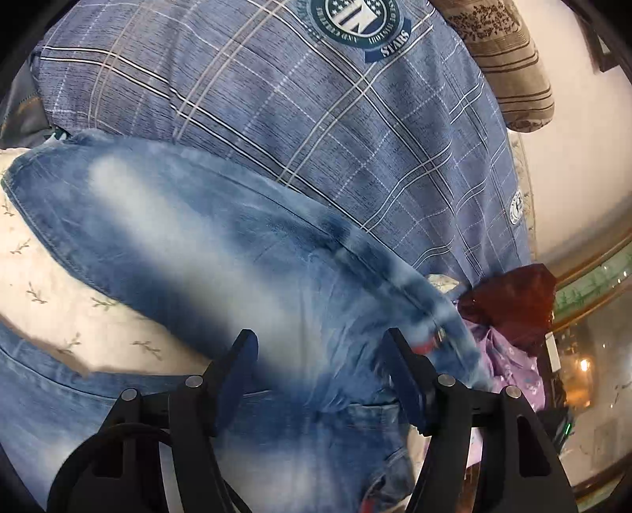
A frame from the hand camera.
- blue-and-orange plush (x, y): Blue-and-orange plush not visible
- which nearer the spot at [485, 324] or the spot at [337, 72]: The spot at [337, 72]
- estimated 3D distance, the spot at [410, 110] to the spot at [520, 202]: 41.7 centimeters
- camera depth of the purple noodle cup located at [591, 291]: Not in this picture
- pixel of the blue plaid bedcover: [316, 130]
